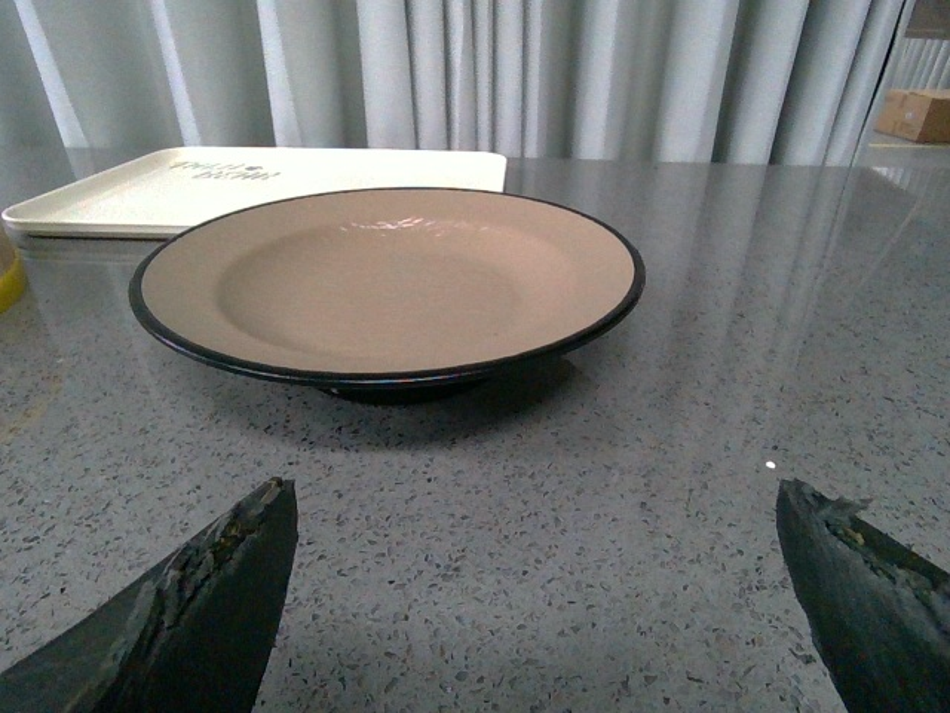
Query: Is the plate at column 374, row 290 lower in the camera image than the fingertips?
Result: No.
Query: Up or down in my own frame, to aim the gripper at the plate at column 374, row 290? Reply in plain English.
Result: For pointing at the plate at column 374, row 290, the required vertical shift in the gripper's own frame is down.
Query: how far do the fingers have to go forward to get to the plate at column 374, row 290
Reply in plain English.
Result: Moving straight along its axis, the tool tip reaches the level of the plate at column 374, row 290 after 21.2 cm.
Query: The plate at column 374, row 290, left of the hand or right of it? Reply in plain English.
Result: To grasp the plate at column 374, row 290, the jaws have to slide left.
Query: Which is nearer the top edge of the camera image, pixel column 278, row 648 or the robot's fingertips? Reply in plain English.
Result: The robot's fingertips are nearer the top of the camera image than pixel column 278, row 648.
